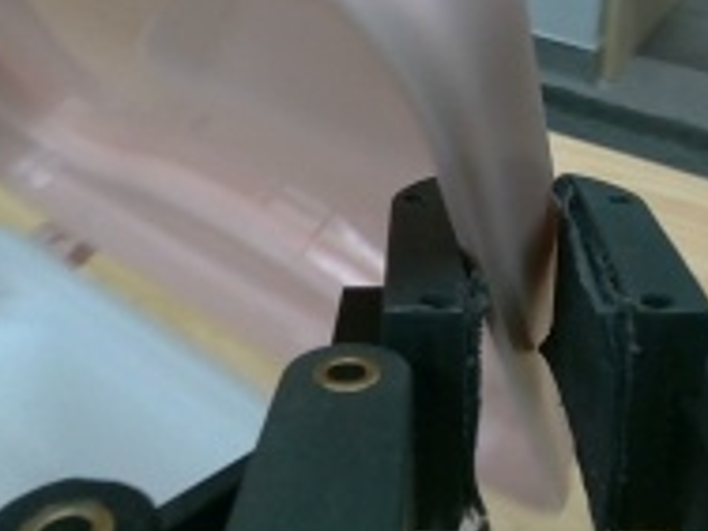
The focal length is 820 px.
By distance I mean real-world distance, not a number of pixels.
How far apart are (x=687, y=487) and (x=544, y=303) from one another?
38 millimetres

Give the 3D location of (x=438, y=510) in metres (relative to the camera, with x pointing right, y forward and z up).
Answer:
(0.008, 0.080, -0.023)

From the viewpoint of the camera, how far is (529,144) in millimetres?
92

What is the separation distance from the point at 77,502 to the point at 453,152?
46mm

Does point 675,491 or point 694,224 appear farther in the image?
point 694,224

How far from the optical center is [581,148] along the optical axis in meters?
0.491

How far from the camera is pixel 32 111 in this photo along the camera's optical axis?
0.842 feet

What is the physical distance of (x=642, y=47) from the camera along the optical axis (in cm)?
169.7

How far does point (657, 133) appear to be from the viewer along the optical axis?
4.832 ft

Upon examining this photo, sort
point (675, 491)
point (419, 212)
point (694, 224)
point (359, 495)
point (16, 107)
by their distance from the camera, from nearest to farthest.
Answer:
point (359, 495) → point (675, 491) → point (419, 212) → point (16, 107) → point (694, 224)

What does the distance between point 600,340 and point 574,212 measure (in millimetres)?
26

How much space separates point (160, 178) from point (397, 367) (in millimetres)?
184

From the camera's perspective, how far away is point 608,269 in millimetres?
84

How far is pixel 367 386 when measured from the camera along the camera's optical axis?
0.229ft

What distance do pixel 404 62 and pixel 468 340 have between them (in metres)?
0.027

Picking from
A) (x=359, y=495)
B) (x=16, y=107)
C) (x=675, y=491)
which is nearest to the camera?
(x=359, y=495)

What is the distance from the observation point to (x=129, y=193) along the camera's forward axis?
252mm

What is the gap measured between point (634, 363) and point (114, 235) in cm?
20.9

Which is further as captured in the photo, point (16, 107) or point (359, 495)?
point (16, 107)

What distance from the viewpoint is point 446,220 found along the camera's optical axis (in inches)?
3.78

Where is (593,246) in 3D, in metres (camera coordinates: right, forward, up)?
(0.027, 0.090, 0.002)

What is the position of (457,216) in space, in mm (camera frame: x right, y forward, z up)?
(11, 89, 5)

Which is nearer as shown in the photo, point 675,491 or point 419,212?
point 675,491
